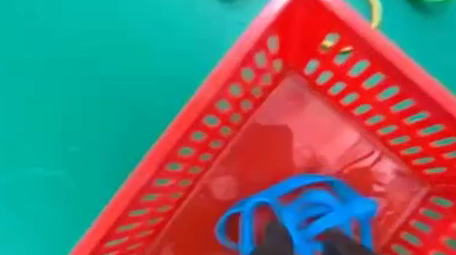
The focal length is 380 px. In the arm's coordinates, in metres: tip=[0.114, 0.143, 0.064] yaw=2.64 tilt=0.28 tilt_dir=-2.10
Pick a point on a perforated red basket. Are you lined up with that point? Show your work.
Perforated red basket: pixel (271, 149)
Where the gripper would land: (295, 206)
Offset right in the image ≈ -0.011 m
Offset up in the image ≈ 0.026 m
Image right, in the arm's axes = (cos(yaw), sin(yaw)) = (cos(2.64), sin(2.64)) = (-0.877, 0.481)
Image up, in the arm's axes = (-sin(yaw), cos(yaw)) = (-0.481, -0.877)
Move = offset right × image right + offset up × image up = -0.011 × (-0.877, 0.481) + 0.026 × (-0.481, -0.877) = (-0.003, -0.028) m
New position = tip + move = (0.114, 0.143) + (-0.003, -0.028) = (0.111, 0.115) m
Length of the move = √((-0.003)² + (-0.028)²) = 0.028 m
Lined up (within 0.02 m)? 0.028 ≥ 0.02, so no
